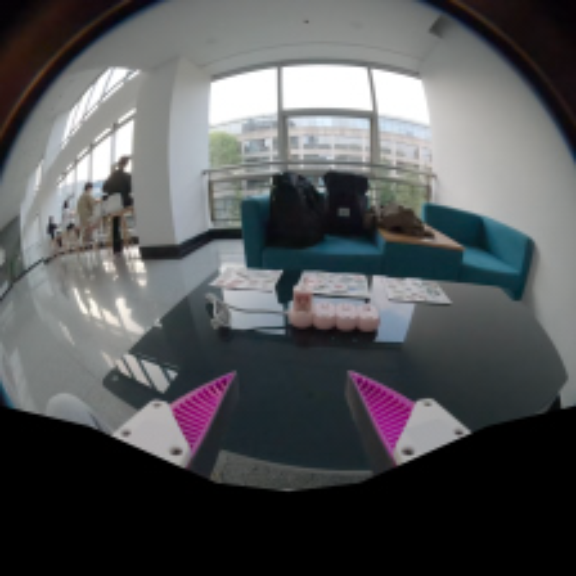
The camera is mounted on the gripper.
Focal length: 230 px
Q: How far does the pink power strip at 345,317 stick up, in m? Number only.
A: 0.034
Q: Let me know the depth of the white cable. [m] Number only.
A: 0.516
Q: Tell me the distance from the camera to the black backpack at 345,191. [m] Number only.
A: 1.332
